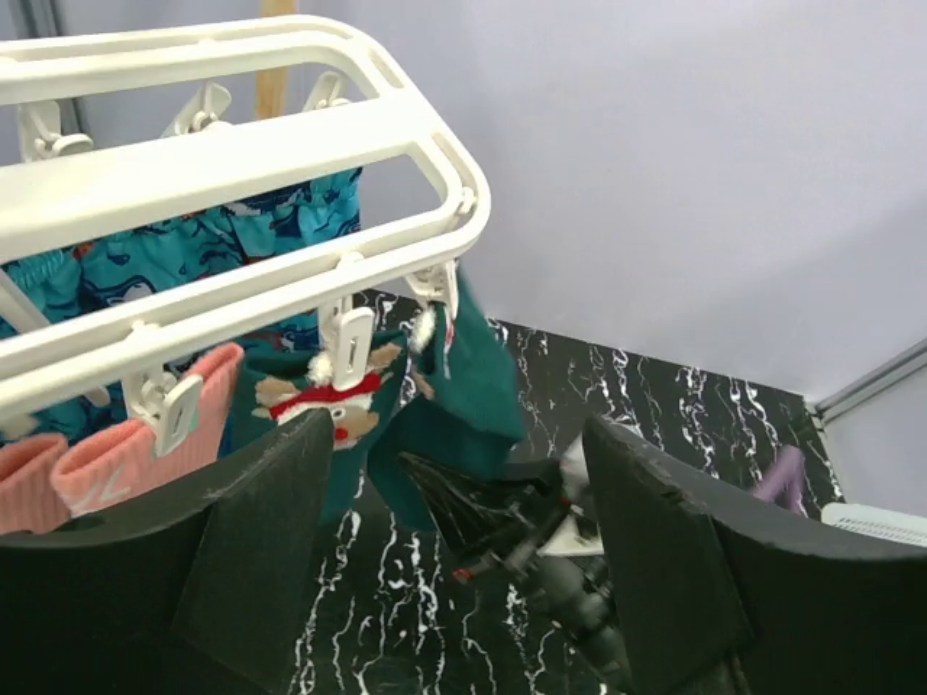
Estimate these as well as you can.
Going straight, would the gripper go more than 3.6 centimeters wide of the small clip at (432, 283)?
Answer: yes
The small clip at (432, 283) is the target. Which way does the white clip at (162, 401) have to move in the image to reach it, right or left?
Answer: right
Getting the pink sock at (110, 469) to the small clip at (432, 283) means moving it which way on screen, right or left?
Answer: right
